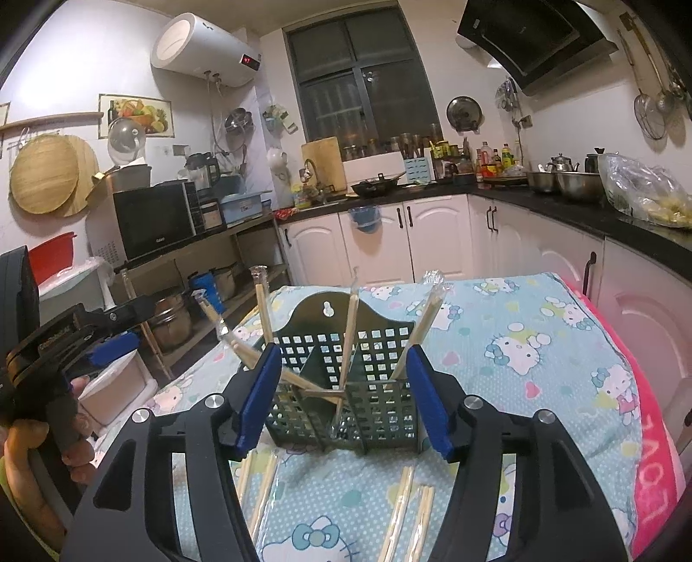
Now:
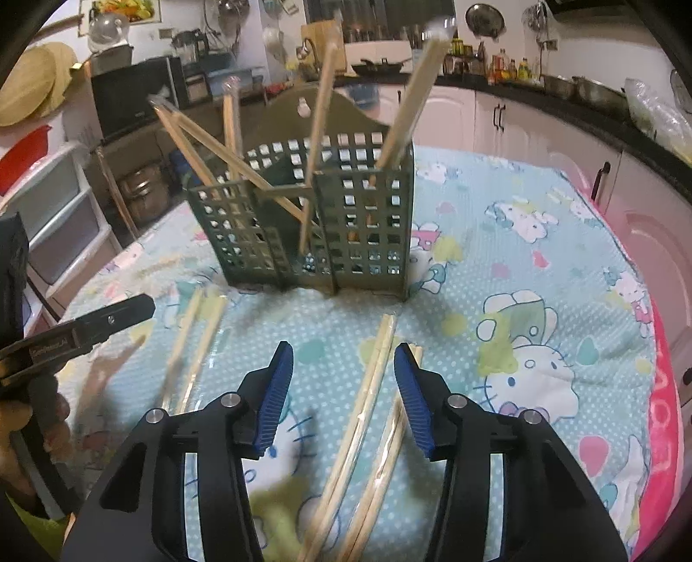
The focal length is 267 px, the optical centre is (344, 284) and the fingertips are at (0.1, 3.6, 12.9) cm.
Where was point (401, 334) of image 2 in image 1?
[417, 480]
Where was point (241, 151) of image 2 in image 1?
[276, 336]
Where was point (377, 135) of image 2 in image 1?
[390, 330]
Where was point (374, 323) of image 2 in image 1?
[397, 473]
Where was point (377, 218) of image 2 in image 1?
[393, 397]
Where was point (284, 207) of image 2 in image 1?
[322, 397]
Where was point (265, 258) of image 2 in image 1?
[308, 430]
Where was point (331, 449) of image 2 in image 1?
[372, 560]
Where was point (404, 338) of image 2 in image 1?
[420, 483]
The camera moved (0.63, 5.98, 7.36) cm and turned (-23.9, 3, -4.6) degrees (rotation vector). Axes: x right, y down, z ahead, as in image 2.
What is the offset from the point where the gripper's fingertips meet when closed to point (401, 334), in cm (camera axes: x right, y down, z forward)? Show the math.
Match in image 1: (417, 480)
Lens distortion: too large to triangulate
Depth by eye ≈ 18.6 cm
Right of the camera ≈ 4.1 cm
Down from the camera ≈ 3.6 cm
From the fingertips = (right, down, depth) − fingertips = (4.1, 3.6, 18.6) − (0.1, 3.6, 12.9) = (4.0, 0.0, 5.7) cm
Between the fingers? no
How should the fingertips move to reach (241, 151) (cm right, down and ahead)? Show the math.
Match in image 1: (276, 336)
Lens distortion: too large to triangulate
Depth by eye ≈ 22.0 cm
Right of the camera ≈ -9.9 cm
Down from the camera ≈ -12.9 cm
From the fingertips = (right, down, depth) − fingertips = (-9.9, -12.9, 22.0) − (0.1, 3.6, 12.9) = (-10.0, -16.5, 9.1) cm
Between the fingers? no
